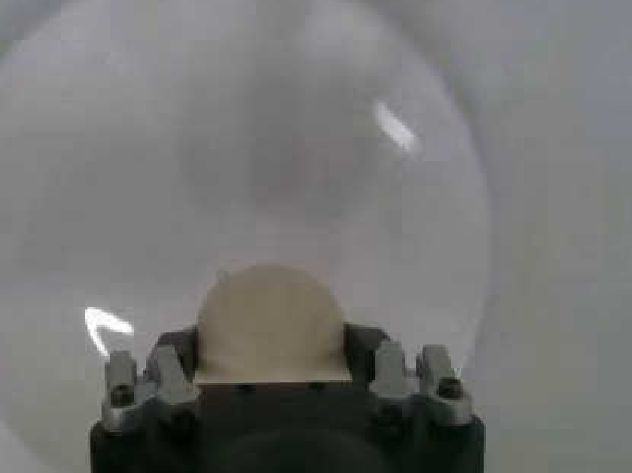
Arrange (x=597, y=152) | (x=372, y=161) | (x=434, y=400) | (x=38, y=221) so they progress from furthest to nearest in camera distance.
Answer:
(x=597, y=152) > (x=372, y=161) > (x=38, y=221) > (x=434, y=400)

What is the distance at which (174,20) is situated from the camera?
279 mm

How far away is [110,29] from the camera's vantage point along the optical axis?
0.887 ft

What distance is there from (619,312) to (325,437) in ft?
0.970

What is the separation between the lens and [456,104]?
0.334m

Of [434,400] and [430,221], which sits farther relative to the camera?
[430,221]

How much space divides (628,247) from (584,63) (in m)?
0.127

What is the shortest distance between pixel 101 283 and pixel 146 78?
124 millimetres

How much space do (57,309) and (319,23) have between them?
0.746 feet

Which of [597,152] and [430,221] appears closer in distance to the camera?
[430,221]

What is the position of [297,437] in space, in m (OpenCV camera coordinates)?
(-0.005, 0.056, 0.140)

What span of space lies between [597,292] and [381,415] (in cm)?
26.4

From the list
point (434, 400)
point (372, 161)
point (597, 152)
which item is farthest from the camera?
point (597, 152)

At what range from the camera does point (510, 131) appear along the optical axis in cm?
34.3

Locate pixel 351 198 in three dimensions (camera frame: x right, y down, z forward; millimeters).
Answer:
(21, -23, 313)

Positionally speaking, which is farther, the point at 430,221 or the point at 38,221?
the point at 430,221

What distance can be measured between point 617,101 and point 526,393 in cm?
20.4

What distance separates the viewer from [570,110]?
0.351m

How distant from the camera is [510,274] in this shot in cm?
34.3

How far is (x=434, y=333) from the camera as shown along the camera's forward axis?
0.315m

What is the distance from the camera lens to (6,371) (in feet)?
0.869

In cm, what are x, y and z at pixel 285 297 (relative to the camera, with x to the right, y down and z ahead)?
(-1.4, 2.6, 21.6)

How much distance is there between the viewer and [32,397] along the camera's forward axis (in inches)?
10.62
